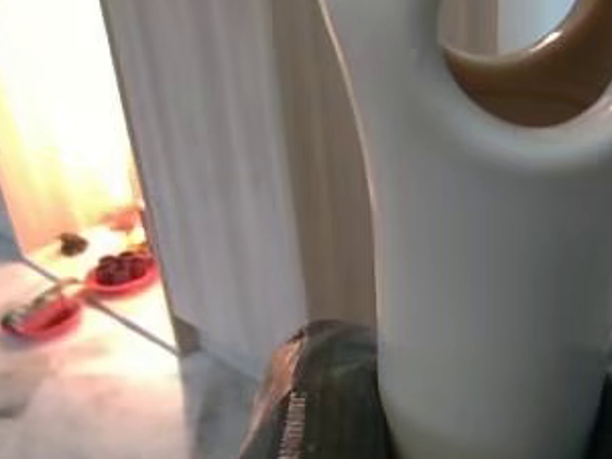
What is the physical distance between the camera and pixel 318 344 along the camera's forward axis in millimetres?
87

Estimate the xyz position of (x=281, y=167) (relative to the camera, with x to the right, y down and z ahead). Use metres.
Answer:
(-0.027, -0.075, 1.034)

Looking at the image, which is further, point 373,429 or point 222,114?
point 222,114

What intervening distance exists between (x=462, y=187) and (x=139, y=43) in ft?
3.817

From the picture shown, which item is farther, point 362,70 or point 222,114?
point 222,114

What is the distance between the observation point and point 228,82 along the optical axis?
1.050 m

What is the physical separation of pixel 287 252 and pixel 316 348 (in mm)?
1009

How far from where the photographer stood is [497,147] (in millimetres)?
60

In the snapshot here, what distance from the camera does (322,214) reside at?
3.527 feet

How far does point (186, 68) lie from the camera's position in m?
1.111

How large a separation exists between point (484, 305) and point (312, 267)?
1028 mm

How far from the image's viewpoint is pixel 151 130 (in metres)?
1.239

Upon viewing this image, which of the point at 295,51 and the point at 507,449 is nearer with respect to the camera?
the point at 507,449

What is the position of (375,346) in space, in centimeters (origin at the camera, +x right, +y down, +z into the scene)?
(0.7, 1.1, 7.9)

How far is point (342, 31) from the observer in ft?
0.216

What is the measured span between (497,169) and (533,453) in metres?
0.026

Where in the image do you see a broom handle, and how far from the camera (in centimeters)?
(515,228), 6.1 centimeters

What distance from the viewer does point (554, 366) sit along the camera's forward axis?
0.214ft
